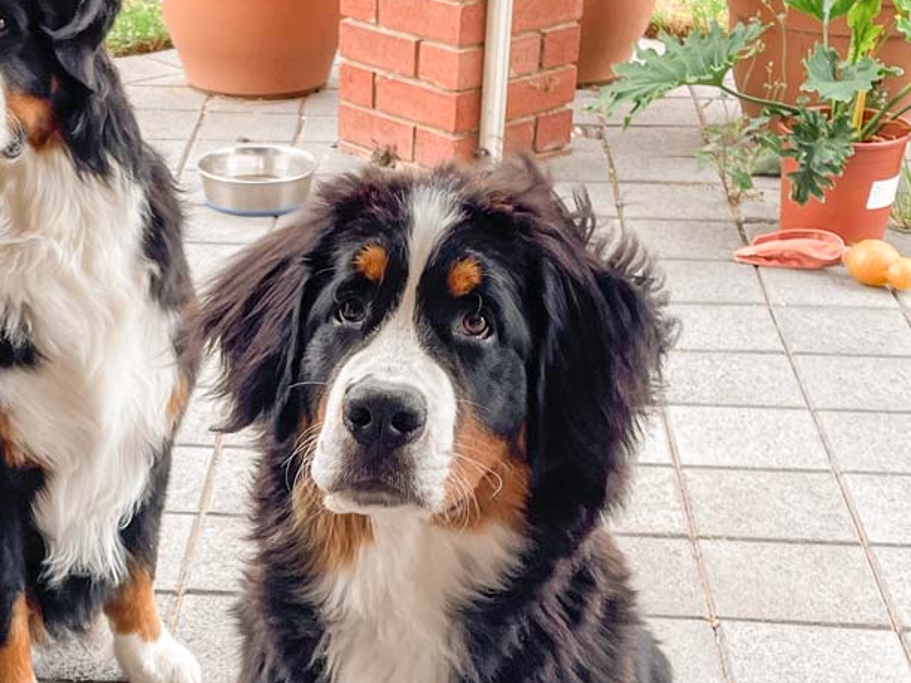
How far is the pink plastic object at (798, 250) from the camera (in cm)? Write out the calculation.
Endpoints: (735, 252), (847, 252)
Real span ≈ 30.0 cm
Apparent span = 847 − 735 = 112 px
Focal length ≈ 1610 px
Distance = focal length × real span ÷ apparent span = 1610 × 30.0 ÷ 112 = 431.2 cm
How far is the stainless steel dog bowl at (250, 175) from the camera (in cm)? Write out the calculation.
Endpoints: (197, 170), (316, 170)
Real span ≈ 33.5 cm
Apparent span = 316 − 197 = 119 px
Distance = focal length × real span ÷ apparent span = 1610 × 33.5 ÷ 119 = 453.2 cm
